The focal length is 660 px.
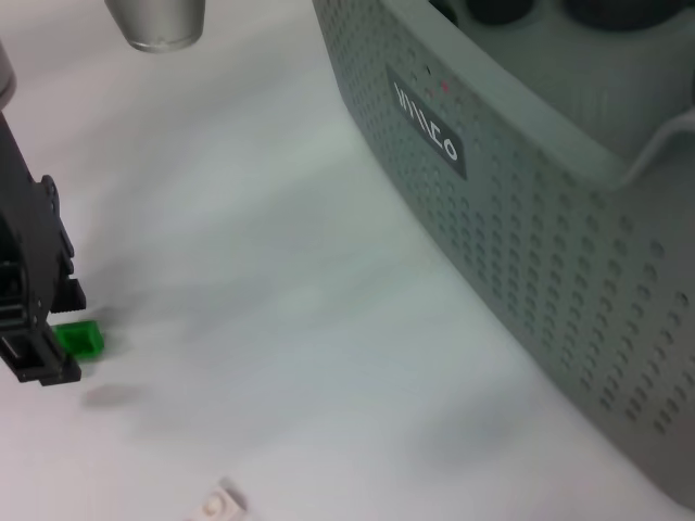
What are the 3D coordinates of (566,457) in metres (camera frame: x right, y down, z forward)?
(0.085, 0.079, 0.267)

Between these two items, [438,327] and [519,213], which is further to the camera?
[438,327]

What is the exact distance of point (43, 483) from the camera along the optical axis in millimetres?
306

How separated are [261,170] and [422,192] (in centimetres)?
12.9

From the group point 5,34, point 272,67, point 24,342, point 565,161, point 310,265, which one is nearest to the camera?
point 565,161

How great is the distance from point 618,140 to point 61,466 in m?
0.32

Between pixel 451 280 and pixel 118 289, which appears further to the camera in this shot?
pixel 118 289

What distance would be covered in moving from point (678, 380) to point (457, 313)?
13.3cm

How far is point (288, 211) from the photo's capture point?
0.37 meters

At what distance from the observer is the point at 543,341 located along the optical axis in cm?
25.8

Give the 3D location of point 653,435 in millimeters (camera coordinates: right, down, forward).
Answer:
(100, 58, 222)

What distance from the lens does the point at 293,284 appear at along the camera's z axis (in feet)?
1.11

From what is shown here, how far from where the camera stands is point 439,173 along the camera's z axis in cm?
25.9

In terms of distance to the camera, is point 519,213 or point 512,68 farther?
point 512,68

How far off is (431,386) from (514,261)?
83mm

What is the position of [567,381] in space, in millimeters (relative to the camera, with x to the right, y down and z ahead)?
(85, 47, 263)

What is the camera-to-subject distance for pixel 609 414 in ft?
0.80

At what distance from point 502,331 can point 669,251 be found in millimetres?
153

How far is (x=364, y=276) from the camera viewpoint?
0.33 meters

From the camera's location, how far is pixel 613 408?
0.24 m

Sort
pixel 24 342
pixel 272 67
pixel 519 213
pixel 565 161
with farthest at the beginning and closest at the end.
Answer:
1. pixel 272 67
2. pixel 24 342
3. pixel 519 213
4. pixel 565 161

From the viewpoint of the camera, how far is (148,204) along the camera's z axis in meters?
0.39

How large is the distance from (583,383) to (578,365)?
1.2 cm
